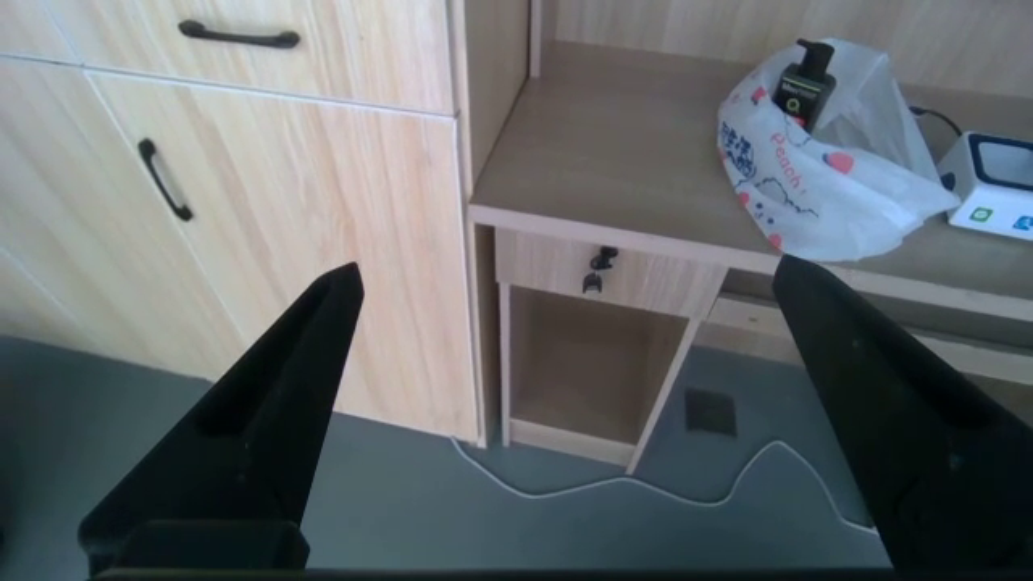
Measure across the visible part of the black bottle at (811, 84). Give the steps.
Real size ≈ 6.1 cm
Opposite edges: (783, 71), (830, 94)
Size in pixels = √((830 - 783)² + (94 - 71)²) = 52 px
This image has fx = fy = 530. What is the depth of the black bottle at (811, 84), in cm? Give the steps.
Depth = focal length · real size / size in pixels = 530 · 6.1 / 52 = 62.2 cm
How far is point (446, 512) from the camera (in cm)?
103.8
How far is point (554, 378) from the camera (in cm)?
108.3
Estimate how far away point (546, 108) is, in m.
0.732
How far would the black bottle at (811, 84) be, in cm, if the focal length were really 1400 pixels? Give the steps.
Depth = focal length · real size / size in pixels = 1400 · 6.1 / 52 = 164.2 cm
